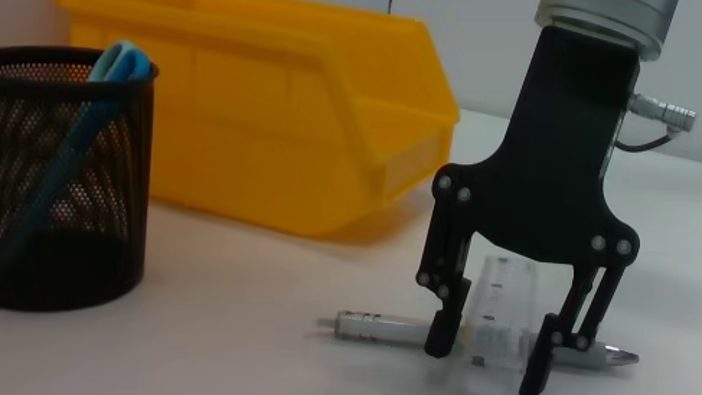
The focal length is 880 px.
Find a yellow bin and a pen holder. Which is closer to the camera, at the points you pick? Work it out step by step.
Yellow bin: pixel (303, 113), depth ≈ 48.7 cm
Pen holder: pixel (75, 134), depth ≈ 37.9 cm
Compare the depths: 37.9 < 48.7
Closer to the camera: pen holder
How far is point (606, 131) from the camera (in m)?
0.342
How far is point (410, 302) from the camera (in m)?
0.448
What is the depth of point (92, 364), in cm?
35.6
